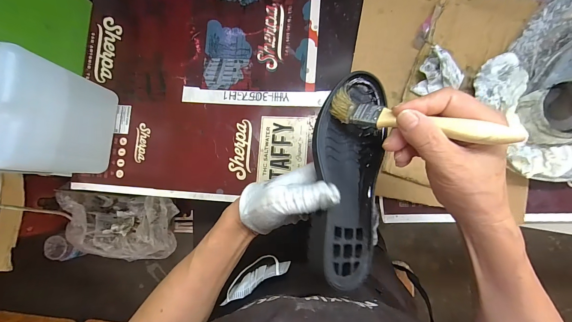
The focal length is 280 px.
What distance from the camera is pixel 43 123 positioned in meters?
0.32

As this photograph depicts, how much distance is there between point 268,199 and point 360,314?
11.7 cm

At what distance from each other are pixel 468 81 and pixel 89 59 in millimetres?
577

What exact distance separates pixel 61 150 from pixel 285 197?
0.30 metres

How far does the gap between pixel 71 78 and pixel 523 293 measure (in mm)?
522

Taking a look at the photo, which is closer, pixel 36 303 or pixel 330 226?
pixel 330 226

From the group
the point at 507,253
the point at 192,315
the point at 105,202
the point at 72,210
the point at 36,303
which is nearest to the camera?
the point at 507,253

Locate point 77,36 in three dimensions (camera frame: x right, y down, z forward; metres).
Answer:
(-0.326, -0.195, 0.441)

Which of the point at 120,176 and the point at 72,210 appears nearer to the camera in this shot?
the point at 120,176

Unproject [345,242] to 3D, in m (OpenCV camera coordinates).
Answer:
(0.052, 0.071, 0.244)

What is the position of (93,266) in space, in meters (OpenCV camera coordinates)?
(-0.957, 0.524, 1.400)

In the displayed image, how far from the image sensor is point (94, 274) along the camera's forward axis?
55.64 inches

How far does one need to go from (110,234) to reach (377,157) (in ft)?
3.50

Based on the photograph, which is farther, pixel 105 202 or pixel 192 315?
pixel 105 202

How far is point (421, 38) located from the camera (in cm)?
39.7

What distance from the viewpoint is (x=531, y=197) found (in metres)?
0.39

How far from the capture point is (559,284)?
1130 mm

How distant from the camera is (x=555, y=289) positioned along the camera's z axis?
1.15 meters

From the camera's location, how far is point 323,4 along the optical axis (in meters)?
0.43

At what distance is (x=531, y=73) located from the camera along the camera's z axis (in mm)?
385

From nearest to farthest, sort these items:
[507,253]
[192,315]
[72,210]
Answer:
[507,253], [192,315], [72,210]

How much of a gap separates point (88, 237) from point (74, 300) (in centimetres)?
66.4

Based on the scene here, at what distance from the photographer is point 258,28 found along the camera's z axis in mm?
441
